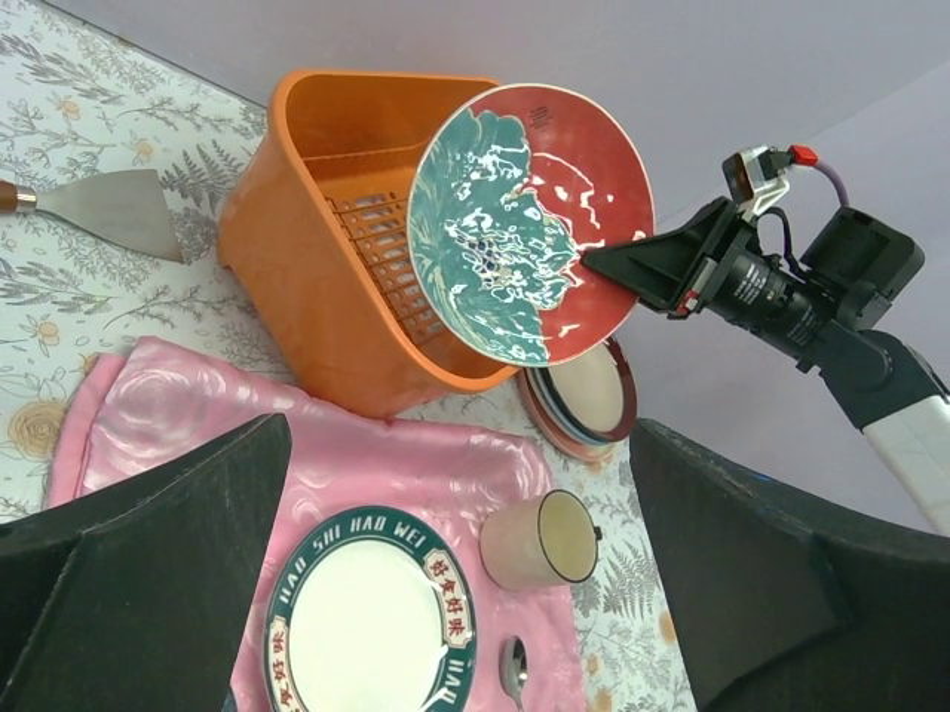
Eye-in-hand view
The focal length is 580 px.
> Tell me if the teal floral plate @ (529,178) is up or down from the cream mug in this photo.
Up.
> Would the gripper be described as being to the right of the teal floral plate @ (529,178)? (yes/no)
No.
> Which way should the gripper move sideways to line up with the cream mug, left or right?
Right.
